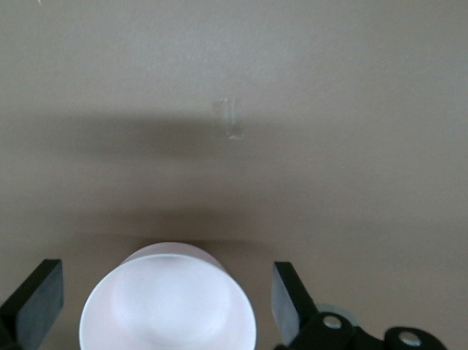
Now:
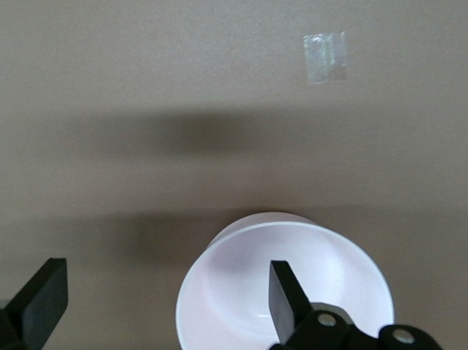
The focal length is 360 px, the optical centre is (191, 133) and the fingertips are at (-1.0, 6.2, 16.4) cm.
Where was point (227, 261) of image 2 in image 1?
[135, 281]
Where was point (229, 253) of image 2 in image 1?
[138, 274]
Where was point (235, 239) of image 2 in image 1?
[145, 262]
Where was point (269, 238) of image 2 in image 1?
[172, 267]
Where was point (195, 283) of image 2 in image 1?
[104, 297]
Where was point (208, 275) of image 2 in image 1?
[118, 291]
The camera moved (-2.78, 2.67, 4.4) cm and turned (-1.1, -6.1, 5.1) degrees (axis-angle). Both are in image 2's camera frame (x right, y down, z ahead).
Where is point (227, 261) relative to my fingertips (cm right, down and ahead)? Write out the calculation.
Match in image 1: (135, 281)
Lens distortion: small
Corrected for the turn = (135, 281) rotated by (1.1, 6.1, -5.1) degrees = (187, 274)
Parallax in x = 187 - 227 = -40 px
Pixels from centre = 187 - 191 = -4 px
Depth = (focal length · move right - pixels from centre · move ahead) / parallax = (360 · (-2.78) - (-4) · 4.4) / (-40) = (-1000.8 - (-17.6)) / (-40) = -983.2 / (-40) = 24.6 cm
Right of the camera ≈ 2.4 cm
Down from the camera ≈ 8.9 cm
From the fingertips = (right, down, depth) - fingertips = (2.4, 8.9, 24.6) - (-1.0, 6.2, 16.4) = (3.4, 2.7, 8.2) cm
Between the fingers? no
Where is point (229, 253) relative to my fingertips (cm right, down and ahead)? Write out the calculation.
Match in image 1: (138, 274)
Lens distortion: small
Corrected for the turn = (138, 274) rotated by (1.1, 6.1, -5.1) degrees = (189, 267)
Parallax in x = 189 - 229 = -40 px
Pixels from centre = 189 - 191 = -2 px
Depth = (focal length · move right - pixels from centre · move ahead) / parallax = (360 · (-2.78) - (-2) · 4.4) / (-40) = (-1000.8 - (-8.8)) / (-40) = -992 / (-40) = 24.8 cm
Right of the camera = (x - centre x) · depth / focal length = (229 - 191) · 24.8 / 360 = 2.6 cm
Down from the camera = (y - centre y) · depth / focal length = (253 - 133) · 24.8 / 360 = 8.3 cm
From the fingertips = (right, down, depth) - fingertips = (2.6, 8.3, 24.8) - (-1.0, 6.2, 16.4) = (3.6, 2.1, 8.4) cm
Between the fingers? no
